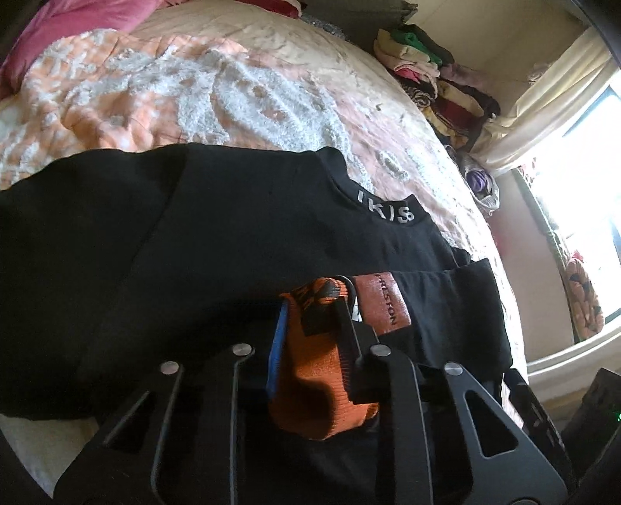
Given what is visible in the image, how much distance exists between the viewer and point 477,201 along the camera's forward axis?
1168 mm

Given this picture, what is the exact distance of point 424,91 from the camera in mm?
1127

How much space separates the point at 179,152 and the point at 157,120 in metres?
0.068

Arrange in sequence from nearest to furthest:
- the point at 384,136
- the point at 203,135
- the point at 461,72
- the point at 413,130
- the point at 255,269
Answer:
the point at 255,269, the point at 203,135, the point at 384,136, the point at 413,130, the point at 461,72

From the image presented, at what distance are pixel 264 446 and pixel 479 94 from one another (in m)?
2.070

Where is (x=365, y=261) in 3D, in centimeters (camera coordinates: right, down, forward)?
(4.1, 1.0, 17.6)

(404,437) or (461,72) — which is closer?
(404,437)

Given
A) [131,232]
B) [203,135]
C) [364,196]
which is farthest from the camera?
[364,196]

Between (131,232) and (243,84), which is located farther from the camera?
(243,84)

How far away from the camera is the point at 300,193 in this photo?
0.549ft

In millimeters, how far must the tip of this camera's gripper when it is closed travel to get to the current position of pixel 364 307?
37

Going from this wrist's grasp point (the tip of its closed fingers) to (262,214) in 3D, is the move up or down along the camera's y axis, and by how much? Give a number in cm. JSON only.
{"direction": "up", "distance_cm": 5.5}

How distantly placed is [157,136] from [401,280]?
0.751ft

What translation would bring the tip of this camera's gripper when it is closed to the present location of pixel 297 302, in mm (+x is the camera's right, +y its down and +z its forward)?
(-6, -7, -13)

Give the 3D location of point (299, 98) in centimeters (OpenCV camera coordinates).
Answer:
(-1.5, -20.5, 28.3)

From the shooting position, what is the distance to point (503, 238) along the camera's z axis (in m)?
1.287

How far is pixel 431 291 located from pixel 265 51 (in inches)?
20.00

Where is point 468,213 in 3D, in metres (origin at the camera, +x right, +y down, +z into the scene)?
(0.348, -0.076, 0.439)

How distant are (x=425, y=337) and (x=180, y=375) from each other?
0.182m

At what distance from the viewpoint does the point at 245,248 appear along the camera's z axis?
0.128m

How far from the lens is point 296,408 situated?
8.8 centimetres

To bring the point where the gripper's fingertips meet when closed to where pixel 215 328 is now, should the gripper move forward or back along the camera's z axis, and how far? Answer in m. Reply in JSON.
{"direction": "back", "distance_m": 0.028}

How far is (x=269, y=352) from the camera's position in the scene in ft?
0.250

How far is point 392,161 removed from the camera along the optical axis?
32.4cm

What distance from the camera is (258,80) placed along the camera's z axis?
10.18 inches

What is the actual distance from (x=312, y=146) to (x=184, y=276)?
0.191m
